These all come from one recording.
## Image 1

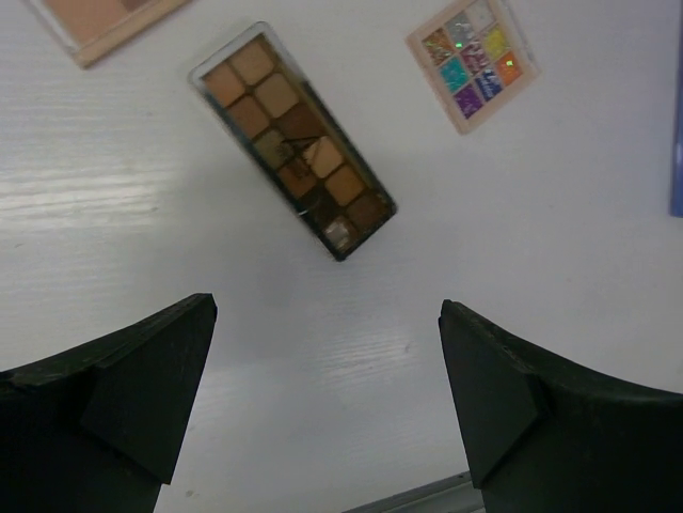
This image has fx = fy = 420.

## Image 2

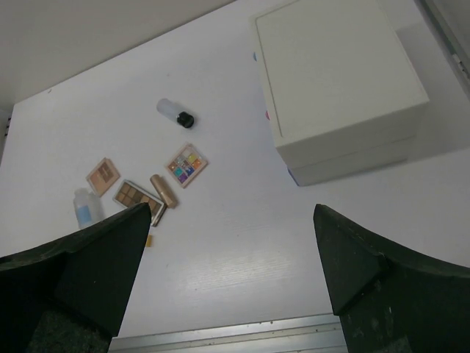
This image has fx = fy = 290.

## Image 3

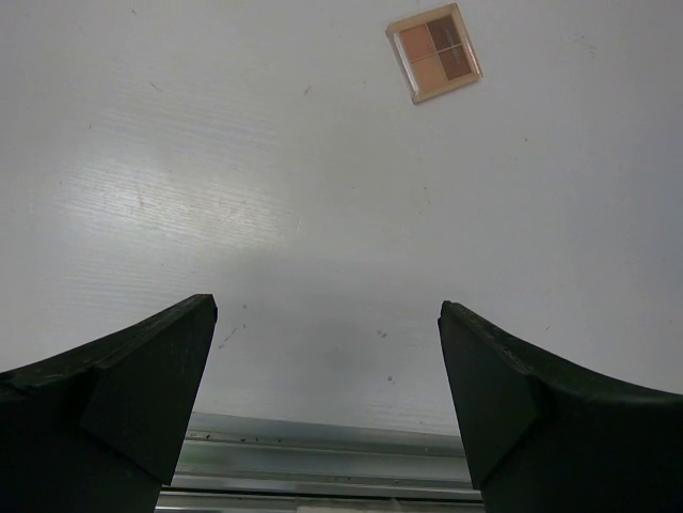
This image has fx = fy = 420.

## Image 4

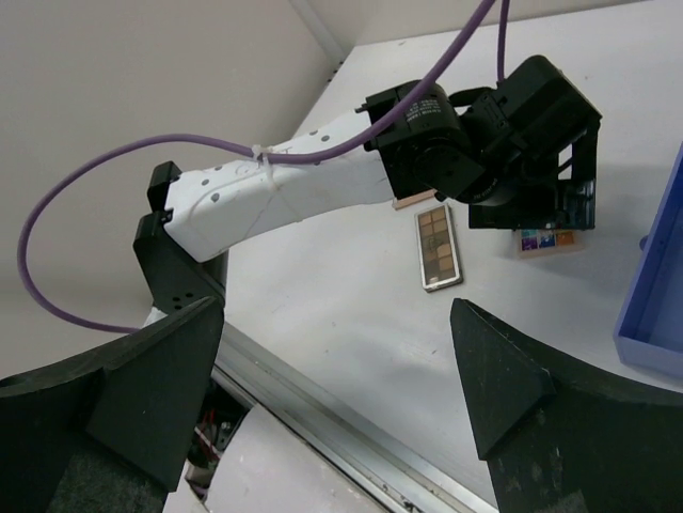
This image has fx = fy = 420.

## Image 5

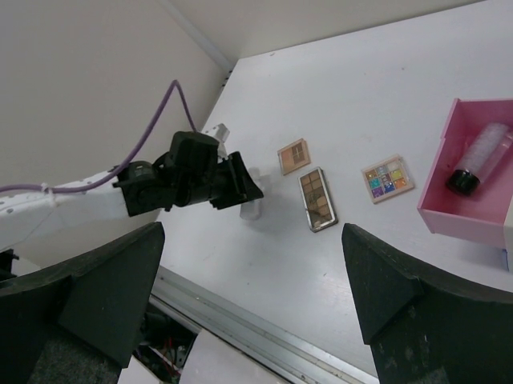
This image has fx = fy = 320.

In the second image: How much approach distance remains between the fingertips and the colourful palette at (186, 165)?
30.5 cm or so.
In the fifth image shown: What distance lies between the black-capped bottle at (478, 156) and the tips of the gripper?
Around 33.9 cm to the black-capped bottle at (478, 156).
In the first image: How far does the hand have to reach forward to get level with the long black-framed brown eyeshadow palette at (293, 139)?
11.8 cm more.
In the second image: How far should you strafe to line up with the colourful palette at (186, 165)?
Roughly 10.6 cm to the left for the colourful palette at (186, 165).
